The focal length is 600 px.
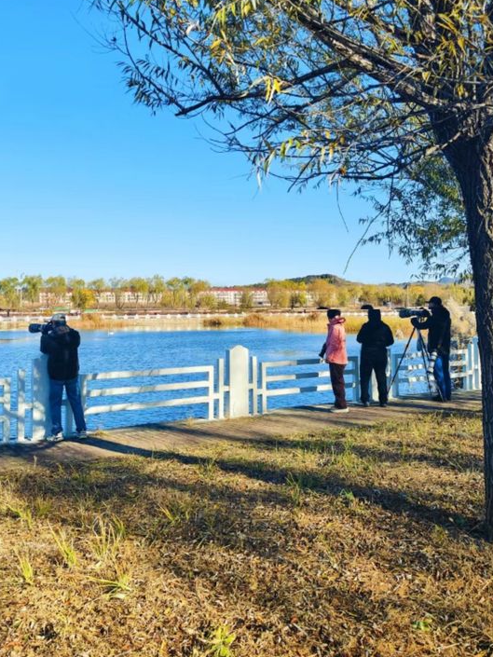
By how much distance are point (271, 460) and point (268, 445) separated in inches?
38.5

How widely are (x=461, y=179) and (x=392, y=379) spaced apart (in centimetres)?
811

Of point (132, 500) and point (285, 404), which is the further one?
point (285, 404)

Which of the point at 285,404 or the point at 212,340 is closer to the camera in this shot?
the point at 285,404

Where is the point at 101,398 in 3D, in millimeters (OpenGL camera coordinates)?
(-4117, -1974, -16929)

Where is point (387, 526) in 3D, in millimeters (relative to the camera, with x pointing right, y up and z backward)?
(1116, -1566, -4829)

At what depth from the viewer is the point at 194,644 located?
3.21 meters

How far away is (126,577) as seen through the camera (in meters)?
3.74

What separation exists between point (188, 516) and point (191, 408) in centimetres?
1093

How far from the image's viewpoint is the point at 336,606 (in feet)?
11.7

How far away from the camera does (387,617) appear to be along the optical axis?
136 inches

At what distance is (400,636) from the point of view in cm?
330

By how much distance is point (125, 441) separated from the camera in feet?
27.0

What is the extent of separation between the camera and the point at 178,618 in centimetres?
343

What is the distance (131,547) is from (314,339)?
2091 inches

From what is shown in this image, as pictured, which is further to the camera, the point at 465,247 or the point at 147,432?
the point at 465,247

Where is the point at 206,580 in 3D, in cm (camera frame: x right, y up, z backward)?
(-26, -160, -385)

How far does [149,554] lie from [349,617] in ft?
4.72

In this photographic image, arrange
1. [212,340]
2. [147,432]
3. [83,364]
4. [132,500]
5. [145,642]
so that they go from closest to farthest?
[145,642]
[132,500]
[147,432]
[83,364]
[212,340]

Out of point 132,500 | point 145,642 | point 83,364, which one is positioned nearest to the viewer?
point 145,642

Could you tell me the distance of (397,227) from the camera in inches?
336

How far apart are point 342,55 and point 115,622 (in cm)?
407

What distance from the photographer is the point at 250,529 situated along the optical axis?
4.68 meters
